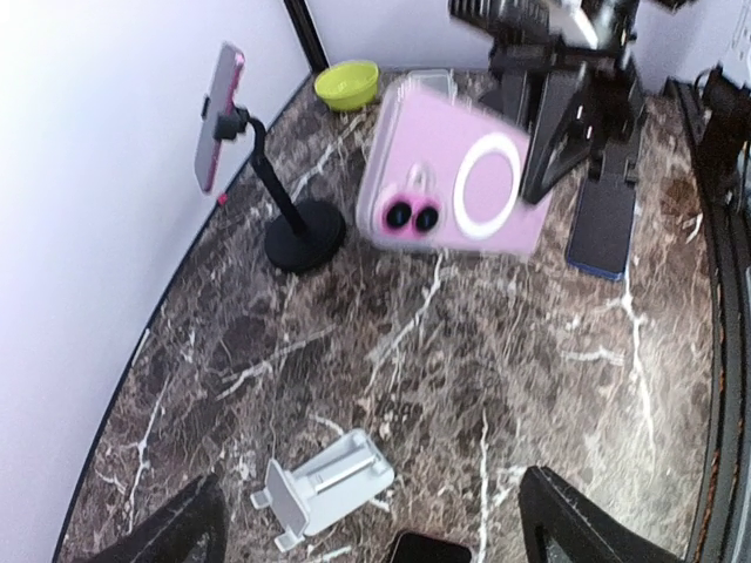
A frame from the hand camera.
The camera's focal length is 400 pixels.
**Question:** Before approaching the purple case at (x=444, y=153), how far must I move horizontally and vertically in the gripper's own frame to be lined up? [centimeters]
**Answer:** The alignment correction needed for the purple case at (x=444, y=153) in the gripper frame is 3.3 cm to the right and 7.0 cm up.

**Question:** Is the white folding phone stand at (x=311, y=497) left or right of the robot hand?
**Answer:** My answer: left.

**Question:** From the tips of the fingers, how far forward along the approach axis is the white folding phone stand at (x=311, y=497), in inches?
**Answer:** About 5.8 in, forward only.

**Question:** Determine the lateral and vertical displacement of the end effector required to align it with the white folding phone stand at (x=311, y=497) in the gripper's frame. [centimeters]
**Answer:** Move the gripper 5.0 cm to the left and 20.8 cm down.

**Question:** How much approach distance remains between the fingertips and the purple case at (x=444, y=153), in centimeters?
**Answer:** Looks like 12.3 cm.

